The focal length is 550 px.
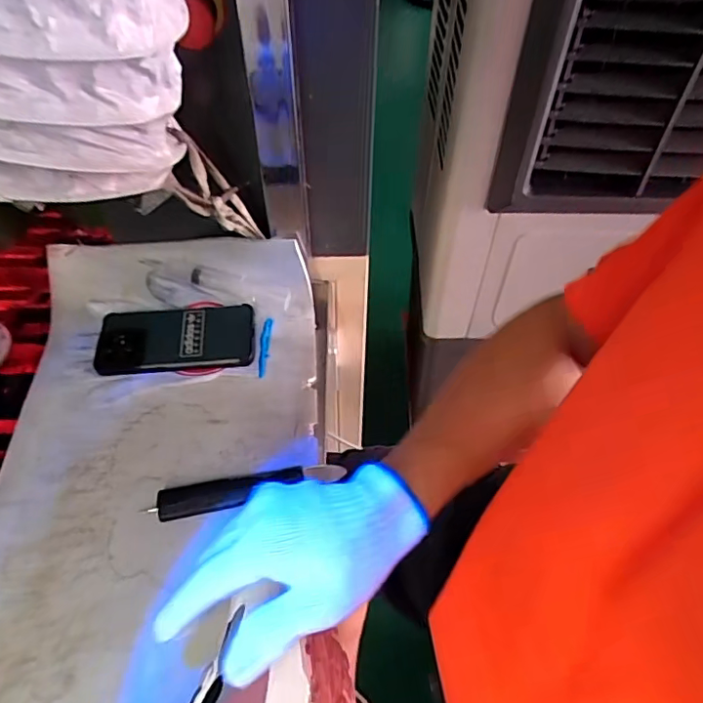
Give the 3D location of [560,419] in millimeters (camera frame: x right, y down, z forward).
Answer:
(129, 42, 341)

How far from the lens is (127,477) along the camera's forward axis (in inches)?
20.50

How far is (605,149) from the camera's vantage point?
0.648m

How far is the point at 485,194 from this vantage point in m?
0.718

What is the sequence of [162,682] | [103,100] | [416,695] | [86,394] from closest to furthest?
[103,100], [162,682], [86,394], [416,695]

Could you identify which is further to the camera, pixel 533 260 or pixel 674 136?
pixel 533 260

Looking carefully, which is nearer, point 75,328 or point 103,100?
point 103,100

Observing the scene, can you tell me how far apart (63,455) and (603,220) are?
0.690m

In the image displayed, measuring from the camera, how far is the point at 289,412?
568mm

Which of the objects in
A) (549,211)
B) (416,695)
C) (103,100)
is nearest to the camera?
(103,100)

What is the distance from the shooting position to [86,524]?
492 mm

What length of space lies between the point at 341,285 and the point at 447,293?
226mm

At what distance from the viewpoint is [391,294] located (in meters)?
1.867

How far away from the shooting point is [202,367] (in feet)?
1.921

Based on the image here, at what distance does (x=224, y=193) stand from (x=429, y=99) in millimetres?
527

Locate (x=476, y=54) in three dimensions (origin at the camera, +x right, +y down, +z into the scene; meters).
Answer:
(0.140, -0.333, 0.619)

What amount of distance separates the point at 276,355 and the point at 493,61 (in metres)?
0.403

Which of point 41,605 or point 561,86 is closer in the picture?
point 41,605

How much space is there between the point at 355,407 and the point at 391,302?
3.285ft

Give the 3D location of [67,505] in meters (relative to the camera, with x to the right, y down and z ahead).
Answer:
(-0.257, 0.140, 0.502)

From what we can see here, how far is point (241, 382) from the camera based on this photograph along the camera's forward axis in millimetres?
583

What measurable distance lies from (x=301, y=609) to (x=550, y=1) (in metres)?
0.583

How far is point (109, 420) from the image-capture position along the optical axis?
555 mm
